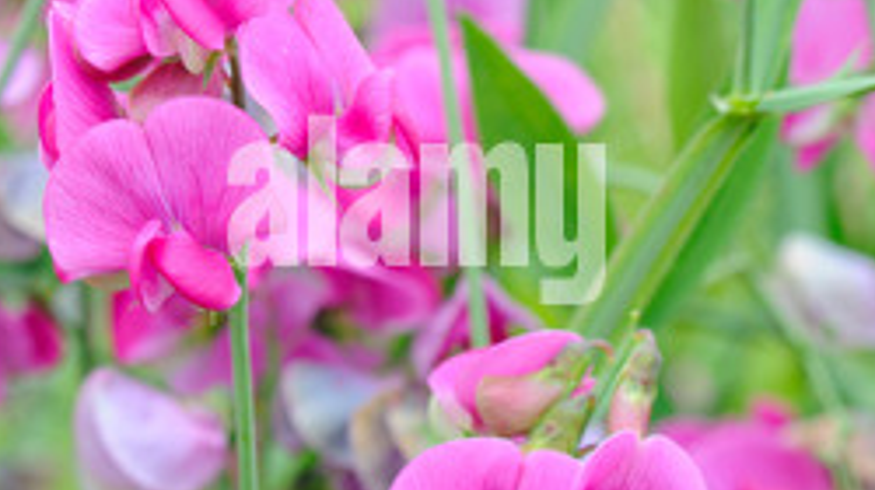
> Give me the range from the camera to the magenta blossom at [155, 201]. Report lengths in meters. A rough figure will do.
approx. 0.33 m
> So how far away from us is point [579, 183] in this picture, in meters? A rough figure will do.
approx. 0.40 m
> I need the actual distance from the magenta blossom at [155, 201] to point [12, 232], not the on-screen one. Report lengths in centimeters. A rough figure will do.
approx. 11 cm
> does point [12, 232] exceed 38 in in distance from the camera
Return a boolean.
false
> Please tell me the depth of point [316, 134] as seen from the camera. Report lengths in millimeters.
approx. 337 mm
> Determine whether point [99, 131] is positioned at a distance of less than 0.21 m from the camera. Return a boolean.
false
